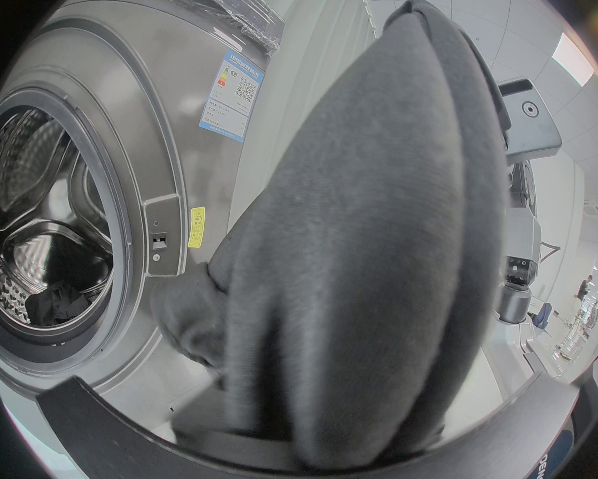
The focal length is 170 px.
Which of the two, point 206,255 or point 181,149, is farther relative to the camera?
point 206,255

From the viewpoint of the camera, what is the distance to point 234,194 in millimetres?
241

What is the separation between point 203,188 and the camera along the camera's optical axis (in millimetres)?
189

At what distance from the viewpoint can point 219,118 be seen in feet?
0.546

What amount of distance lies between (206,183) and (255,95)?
141 millimetres

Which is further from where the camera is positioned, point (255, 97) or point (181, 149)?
point (255, 97)

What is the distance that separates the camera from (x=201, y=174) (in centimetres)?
18.0

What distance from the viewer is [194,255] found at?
207 millimetres

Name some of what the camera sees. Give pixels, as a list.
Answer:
- cloth (356, 254)

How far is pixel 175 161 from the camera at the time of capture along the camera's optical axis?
150mm

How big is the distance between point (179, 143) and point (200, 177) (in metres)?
0.048

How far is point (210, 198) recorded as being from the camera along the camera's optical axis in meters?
0.201

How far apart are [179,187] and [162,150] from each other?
0.150 ft

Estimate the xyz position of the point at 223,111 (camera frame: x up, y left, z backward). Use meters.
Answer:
(0.155, 0.092, -0.165)

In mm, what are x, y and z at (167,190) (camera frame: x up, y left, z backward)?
(55, 148, -157)

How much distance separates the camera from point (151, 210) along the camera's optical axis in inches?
5.96

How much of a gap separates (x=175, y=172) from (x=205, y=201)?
0.170 ft
